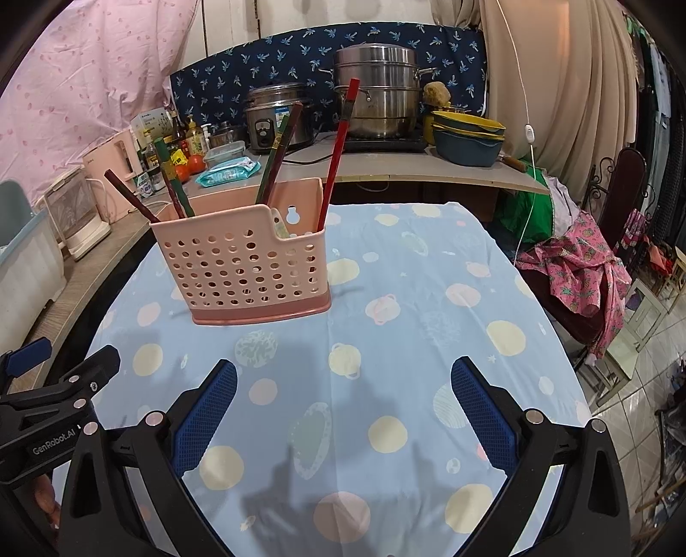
> Please determine how far apart the steel steamer pot at x=377, y=99 and the spot at x=289, y=354 are. (Unit: mm)
roughly 748 mm
> What's the distance to the steel steamer pot at x=377, y=99 from the camera position? (Unit: mm)
roughly 641 mm
> How far away does the spot at x=355, y=415 sit from the point where this was shot? (Unit: mm)
roughly 223 mm
> In this picture, how far from the camera is the spot at x=411, y=364? (Unit: mm)
roughly 259 mm
> How far away does the spot at x=259, y=282 sit from the point where this was shot? (Unit: mm)
roughly 278 mm
> Compute the depth of the spot at x=189, y=235 in camera coordinates. (Unit: mm)
roughly 227 mm
> The spot at x=536, y=274 — depth? (Unit: mm)
roughly 747 mm
